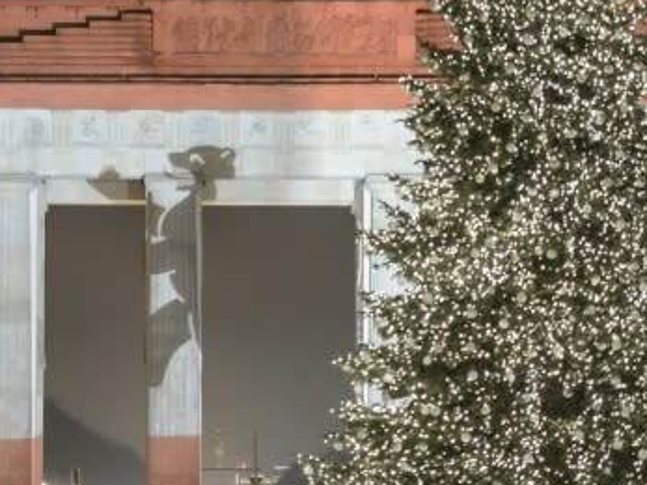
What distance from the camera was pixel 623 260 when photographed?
130ft

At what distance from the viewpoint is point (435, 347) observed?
39709mm

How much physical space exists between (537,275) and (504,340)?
1006 millimetres

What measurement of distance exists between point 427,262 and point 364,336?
129 ft

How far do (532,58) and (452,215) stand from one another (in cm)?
241

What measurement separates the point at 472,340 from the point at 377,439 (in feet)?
6.45

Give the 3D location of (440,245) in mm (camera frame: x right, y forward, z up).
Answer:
(1615, 40440, -38)

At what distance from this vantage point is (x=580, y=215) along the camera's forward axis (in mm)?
39743

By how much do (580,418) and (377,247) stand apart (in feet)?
13.2

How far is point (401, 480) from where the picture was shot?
4007cm

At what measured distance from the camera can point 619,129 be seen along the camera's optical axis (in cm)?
4020

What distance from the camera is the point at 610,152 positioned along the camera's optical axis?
131 feet

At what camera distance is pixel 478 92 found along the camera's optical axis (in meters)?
40.5

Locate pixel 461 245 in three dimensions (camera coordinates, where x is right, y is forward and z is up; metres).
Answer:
(1.89, 40.19, -0.04)

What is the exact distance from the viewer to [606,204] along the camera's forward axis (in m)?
39.7

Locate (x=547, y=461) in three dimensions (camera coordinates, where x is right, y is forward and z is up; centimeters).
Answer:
(300, 3947, -294)

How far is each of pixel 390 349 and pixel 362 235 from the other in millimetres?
2380

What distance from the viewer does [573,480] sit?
39.2 metres
